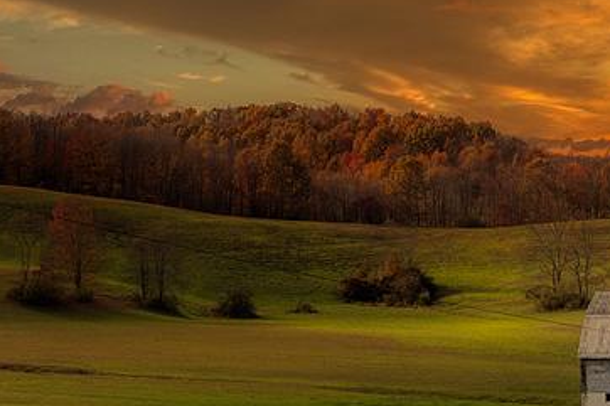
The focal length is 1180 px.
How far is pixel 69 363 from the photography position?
80579mm

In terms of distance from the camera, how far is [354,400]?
214 ft

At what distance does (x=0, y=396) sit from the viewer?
61.7 meters

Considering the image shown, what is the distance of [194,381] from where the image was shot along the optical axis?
72.9m

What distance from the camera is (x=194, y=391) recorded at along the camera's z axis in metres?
67.8

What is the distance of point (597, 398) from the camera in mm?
64735

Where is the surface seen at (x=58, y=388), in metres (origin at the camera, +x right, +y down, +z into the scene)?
(-13.19, 10.08, 67.03)

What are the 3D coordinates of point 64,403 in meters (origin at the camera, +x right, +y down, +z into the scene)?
(-11.53, 9.80, 60.19)

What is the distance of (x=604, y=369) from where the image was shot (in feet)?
214

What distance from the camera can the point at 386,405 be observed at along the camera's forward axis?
2504 inches

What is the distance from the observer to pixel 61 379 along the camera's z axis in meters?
71.5

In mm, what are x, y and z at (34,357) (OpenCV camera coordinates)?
(-17824, 10389, 82800)
